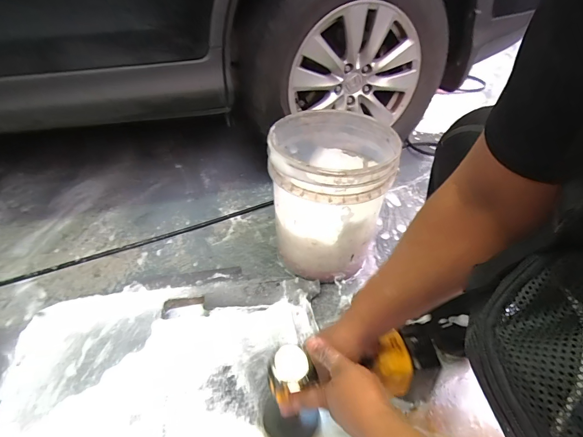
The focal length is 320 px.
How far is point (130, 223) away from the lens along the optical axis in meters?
1.030

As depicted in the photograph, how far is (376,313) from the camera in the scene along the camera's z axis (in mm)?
410

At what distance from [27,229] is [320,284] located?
0.912 metres

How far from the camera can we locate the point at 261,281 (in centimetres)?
82.2

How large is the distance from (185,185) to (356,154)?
64.2 centimetres

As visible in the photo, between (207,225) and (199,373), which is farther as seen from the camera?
(207,225)

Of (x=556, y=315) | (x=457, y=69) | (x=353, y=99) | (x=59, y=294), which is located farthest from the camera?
(x=457, y=69)

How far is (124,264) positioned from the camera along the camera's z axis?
900mm

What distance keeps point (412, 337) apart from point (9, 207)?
1.275m

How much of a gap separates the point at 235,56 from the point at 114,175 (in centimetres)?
61.9

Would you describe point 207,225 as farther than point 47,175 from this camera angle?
No

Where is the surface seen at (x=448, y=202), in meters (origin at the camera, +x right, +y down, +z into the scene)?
(0.175, -0.018, 0.360)

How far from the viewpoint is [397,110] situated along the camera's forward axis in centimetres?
118.7

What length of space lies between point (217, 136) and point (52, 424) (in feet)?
3.481

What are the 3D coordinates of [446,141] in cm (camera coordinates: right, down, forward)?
(23.2, -11.5, 48.3)

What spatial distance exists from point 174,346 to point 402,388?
45.7cm

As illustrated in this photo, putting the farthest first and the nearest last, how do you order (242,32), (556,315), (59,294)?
(242,32) > (59,294) > (556,315)

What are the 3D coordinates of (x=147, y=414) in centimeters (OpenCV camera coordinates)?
(-25.7, 35.0, 57.3)

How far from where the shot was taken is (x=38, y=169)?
3.931 feet

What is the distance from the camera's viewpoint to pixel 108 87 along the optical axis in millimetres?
796

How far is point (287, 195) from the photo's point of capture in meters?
0.724

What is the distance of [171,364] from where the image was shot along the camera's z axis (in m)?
0.647
